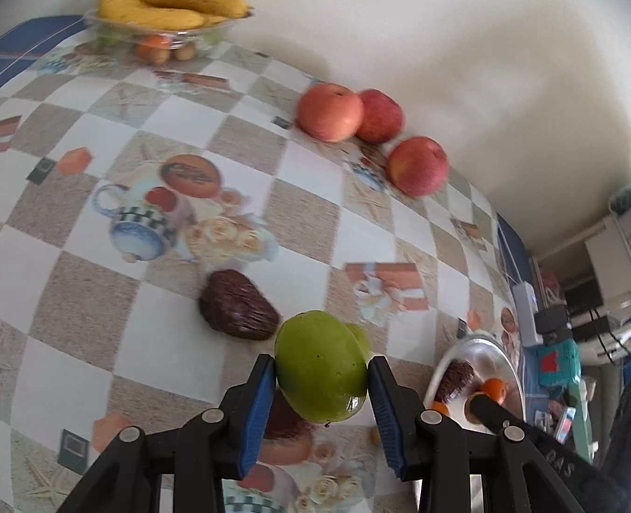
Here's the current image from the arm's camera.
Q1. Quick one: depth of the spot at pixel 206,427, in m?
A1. 0.065

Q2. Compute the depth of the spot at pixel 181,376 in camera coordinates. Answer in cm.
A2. 14.5

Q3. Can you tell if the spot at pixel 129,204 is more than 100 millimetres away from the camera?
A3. yes

